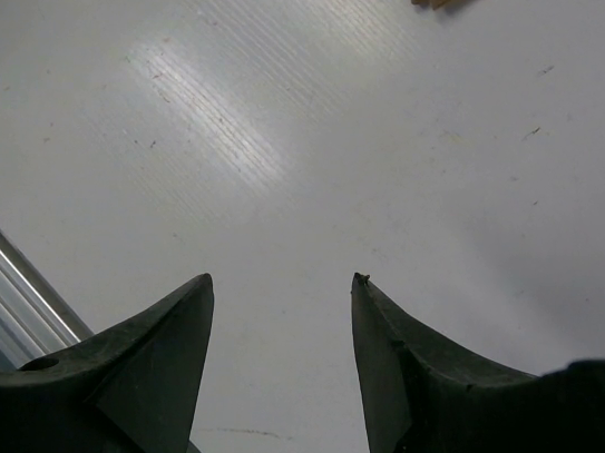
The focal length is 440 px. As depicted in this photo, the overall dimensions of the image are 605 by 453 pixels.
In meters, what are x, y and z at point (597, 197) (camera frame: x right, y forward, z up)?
(0.177, 0.262, 0.017)

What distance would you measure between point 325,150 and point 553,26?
0.153 m

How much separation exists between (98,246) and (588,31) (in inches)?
15.28

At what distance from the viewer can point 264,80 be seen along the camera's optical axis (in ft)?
1.017

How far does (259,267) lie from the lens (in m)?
0.339

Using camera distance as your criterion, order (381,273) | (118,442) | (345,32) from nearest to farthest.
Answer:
(118,442)
(345,32)
(381,273)

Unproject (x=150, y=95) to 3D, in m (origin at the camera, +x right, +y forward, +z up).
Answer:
(-0.118, 0.339, 0.102)

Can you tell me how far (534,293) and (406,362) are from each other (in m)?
0.244

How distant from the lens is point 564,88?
25.7 cm

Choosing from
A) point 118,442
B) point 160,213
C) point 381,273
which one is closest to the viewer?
point 118,442

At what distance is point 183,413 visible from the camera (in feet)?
0.362

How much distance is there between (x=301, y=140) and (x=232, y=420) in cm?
24.3

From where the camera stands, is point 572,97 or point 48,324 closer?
point 572,97

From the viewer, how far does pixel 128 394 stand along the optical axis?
7.6cm

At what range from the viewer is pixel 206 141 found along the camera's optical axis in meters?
0.333

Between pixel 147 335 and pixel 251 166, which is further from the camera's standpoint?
pixel 251 166

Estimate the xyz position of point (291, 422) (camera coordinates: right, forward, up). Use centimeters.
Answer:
(-0.9, 35.6, -16.1)

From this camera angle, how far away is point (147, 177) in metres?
0.354

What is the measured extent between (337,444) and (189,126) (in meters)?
0.276

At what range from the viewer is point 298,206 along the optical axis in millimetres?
320

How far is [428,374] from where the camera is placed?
0.223ft

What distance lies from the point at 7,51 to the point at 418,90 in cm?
34.7
